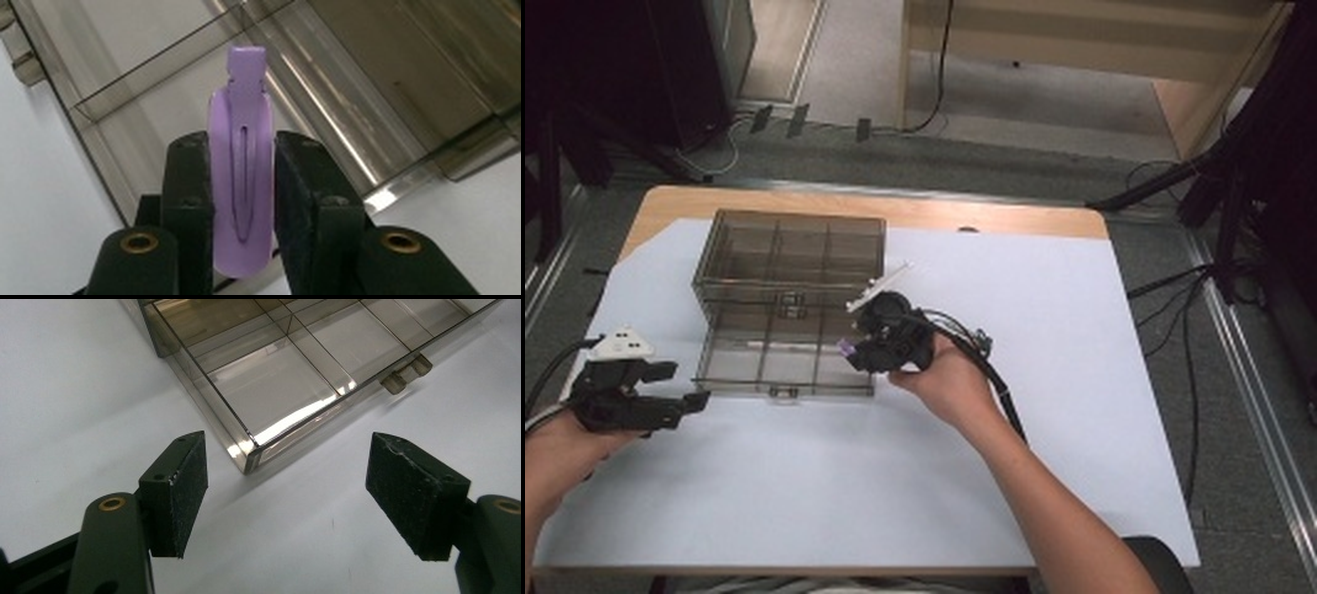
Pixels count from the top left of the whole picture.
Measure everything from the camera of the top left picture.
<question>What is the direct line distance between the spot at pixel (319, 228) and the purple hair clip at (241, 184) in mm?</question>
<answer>25 mm</answer>
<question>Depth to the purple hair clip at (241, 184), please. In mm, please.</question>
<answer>95 mm</answer>
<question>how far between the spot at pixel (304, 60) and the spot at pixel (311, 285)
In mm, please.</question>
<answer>102 mm</answer>
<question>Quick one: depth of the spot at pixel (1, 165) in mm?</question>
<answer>156 mm</answer>
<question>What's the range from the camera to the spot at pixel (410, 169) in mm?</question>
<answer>154 mm</answer>
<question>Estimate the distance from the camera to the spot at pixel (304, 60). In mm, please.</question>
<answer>165 mm</answer>
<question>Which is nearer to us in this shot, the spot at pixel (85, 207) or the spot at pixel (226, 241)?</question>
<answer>The spot at pixel (226, 241)</answer>
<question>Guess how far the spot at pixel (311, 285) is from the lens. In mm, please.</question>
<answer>79 mm</answer>
